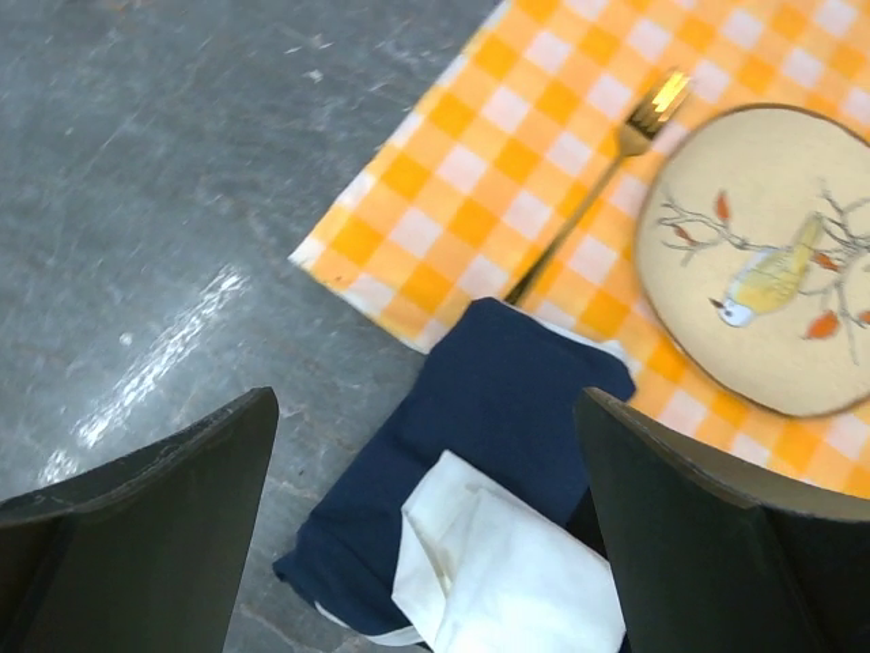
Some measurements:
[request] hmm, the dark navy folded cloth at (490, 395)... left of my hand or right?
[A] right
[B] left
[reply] A
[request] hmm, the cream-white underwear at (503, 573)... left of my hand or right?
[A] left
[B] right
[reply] B
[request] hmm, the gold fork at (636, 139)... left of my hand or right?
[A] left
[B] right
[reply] B
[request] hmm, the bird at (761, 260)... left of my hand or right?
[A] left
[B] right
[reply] B
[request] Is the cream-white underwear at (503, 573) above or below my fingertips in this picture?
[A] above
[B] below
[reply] B
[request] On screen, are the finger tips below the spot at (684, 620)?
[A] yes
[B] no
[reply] B
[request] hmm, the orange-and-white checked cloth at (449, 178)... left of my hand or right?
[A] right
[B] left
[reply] A
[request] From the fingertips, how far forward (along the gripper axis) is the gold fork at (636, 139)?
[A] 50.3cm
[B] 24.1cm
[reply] B
